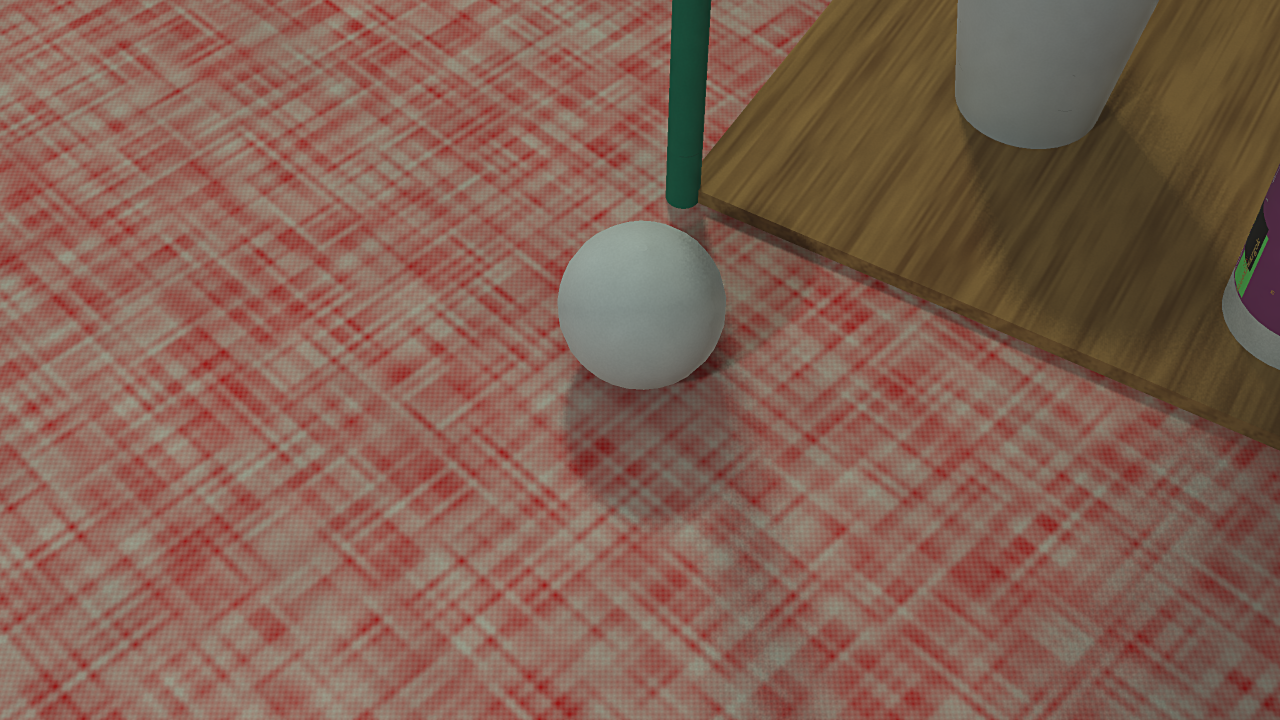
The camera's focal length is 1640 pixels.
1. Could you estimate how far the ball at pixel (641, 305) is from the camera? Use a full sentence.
The image puts the ball at pixel (641, 305) at a depth of 523 millimetres.
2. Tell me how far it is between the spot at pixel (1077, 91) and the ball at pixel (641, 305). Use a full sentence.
Measured point to point, the spot at pixel (1077, 91) and the ball at pixel (641, 305) are 199 millimetres apart.
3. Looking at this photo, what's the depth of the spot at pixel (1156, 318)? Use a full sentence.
From the viewpoint of this photo, the spot at pixel (1156, 318) is 580 millimetres away.
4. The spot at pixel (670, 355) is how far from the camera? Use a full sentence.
The z-distance from the camera to the spot at pixel (670, 355) is 531 millimetres.
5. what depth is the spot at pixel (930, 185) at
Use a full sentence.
The camera is separated from the spot at pixel (930, 185) by 620 millimetres.
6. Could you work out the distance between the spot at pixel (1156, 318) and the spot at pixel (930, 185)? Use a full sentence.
The Euclidean distance from the spot at pixel (1156, 318) to the spot at pixel (930, 185) measures 98 millimetres.
